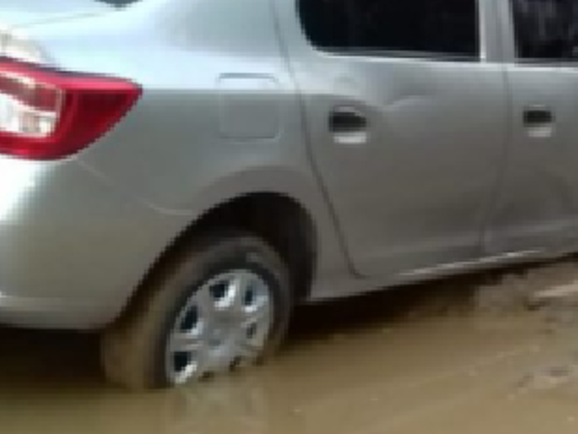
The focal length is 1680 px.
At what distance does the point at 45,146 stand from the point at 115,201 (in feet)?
0.83

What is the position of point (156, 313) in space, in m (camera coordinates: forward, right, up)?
(5.00, -0.38, -0.28)

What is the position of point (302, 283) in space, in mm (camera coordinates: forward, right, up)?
(5435, 43, -213)

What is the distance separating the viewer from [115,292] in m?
4.82

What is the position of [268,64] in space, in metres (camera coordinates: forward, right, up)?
(5.05, -0.06, 0.45)

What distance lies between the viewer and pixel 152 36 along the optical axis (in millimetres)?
4801

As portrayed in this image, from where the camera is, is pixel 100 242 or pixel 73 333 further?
pixel 73 333

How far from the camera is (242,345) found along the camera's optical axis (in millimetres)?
5317

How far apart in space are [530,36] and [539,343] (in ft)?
3.67

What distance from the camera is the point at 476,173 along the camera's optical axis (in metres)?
5.84

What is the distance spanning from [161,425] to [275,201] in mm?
771

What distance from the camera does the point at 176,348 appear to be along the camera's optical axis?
5138mm

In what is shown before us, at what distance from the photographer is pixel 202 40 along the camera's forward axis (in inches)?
193

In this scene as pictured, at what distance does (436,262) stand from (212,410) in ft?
3.71

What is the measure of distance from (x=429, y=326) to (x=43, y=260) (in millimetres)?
1963

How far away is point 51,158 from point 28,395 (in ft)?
3.12

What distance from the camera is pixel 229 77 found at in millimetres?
4918

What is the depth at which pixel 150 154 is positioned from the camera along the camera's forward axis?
4.73 m

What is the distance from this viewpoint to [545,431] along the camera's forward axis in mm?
5275
